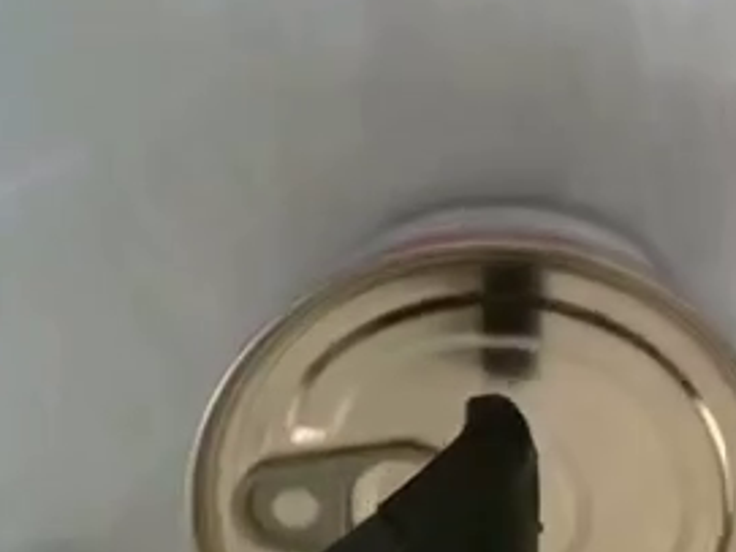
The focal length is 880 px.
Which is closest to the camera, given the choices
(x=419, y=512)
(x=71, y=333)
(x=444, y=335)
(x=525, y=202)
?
(x=419, y=512)

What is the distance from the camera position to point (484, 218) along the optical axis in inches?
5.99

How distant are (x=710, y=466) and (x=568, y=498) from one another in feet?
0.074

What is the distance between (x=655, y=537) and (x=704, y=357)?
3.0cm

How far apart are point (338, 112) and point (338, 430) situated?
0.180 feet

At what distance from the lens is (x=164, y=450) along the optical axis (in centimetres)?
18.2

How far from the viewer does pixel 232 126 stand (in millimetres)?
161

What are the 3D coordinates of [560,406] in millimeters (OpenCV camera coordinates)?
(29, 20, 131)

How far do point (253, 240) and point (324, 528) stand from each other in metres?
0.054

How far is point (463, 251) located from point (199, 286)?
0.061 metres

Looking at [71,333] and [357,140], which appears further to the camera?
[71,333]

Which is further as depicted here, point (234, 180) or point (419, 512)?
point (234, 180)

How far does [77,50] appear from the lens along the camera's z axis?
16.2 centimetres

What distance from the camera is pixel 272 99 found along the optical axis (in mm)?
158

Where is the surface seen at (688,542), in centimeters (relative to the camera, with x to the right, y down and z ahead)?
(5.0, 4.2, 12.9)

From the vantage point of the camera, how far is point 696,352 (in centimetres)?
12.4

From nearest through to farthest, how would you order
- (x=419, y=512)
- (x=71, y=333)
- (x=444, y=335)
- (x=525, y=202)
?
1. (x=419, y=512)
2. (x=444, y=335)
3. (x=525, y=202)
4. (x=71, y=333)

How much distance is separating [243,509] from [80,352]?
54mm

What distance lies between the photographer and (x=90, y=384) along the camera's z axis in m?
0.181

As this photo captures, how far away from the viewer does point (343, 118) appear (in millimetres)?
156

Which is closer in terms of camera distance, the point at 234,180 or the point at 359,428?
the point at 359,428

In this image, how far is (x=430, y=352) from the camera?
0.437 ft

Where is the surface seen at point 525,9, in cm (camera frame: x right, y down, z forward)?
(2.7, -4.5, 14.5)
